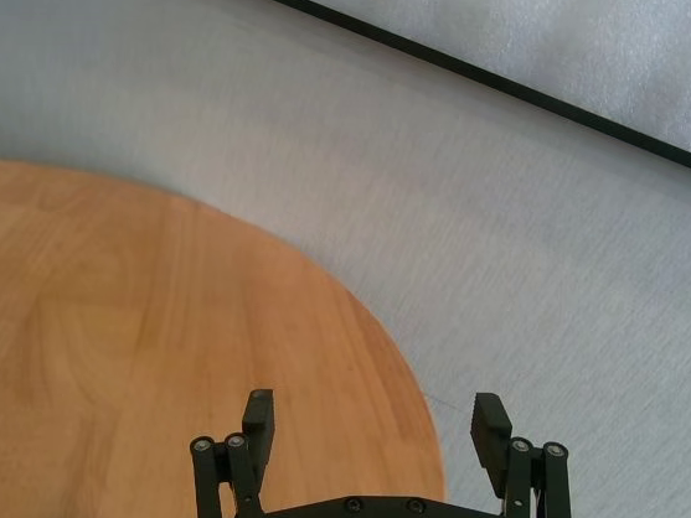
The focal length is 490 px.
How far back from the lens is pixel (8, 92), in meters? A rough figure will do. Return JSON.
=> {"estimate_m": 0.61}
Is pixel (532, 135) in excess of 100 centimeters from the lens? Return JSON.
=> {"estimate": false}
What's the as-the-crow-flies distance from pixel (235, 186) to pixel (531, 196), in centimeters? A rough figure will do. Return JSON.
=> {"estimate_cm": 33}
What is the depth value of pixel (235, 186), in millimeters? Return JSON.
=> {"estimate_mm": 577}
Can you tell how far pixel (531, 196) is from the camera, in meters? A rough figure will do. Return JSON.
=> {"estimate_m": 0.49}
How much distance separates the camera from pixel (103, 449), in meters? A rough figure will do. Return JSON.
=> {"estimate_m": 0.27}
